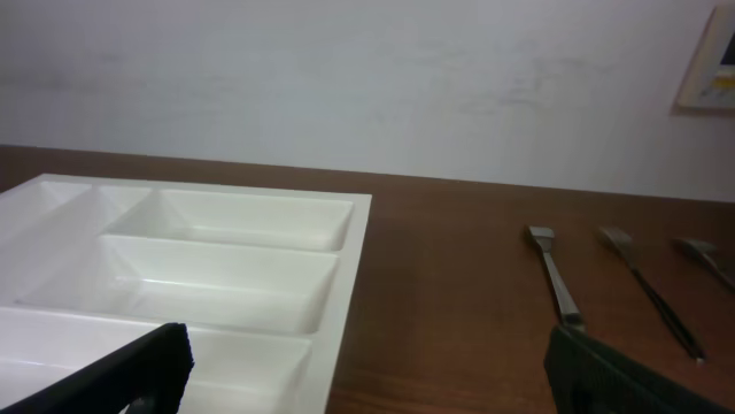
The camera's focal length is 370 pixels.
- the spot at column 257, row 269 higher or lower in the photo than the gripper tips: higher
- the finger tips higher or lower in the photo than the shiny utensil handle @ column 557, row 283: lower
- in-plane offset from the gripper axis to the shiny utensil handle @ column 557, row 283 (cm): right by 19.9, then down by 16.2
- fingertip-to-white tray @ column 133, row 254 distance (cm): 36.6
